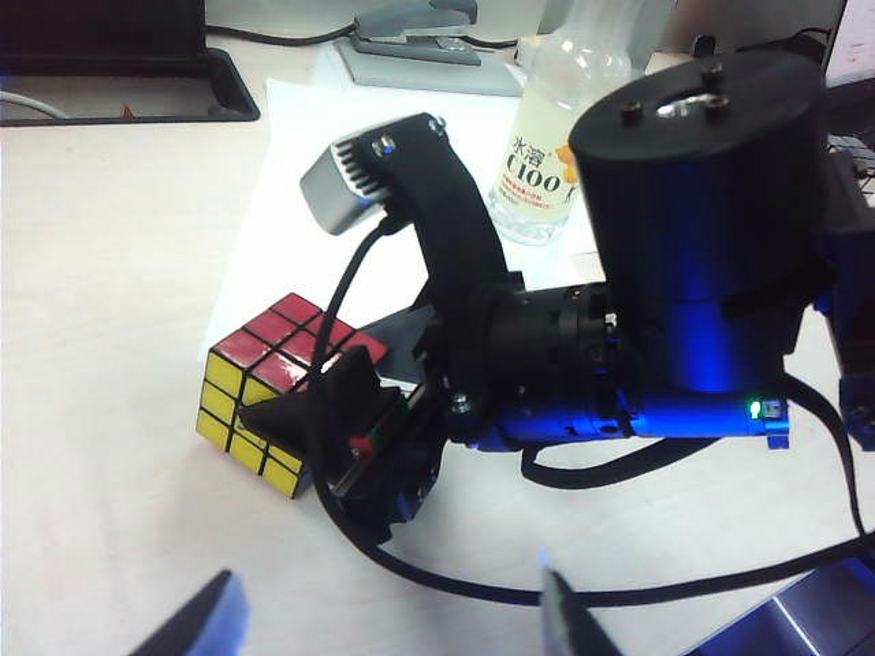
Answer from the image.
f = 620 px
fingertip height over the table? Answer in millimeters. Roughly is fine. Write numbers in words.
One hundred eighty-three millimetres
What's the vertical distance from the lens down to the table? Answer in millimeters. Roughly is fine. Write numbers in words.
Two hundred seventy-eight millimetres
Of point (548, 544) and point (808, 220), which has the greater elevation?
Point (808, 220)
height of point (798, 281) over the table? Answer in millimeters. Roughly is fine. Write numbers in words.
One hundred ninety millimetres
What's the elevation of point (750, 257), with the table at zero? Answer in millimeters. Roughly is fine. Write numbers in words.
One hundred ninety-six millimetres
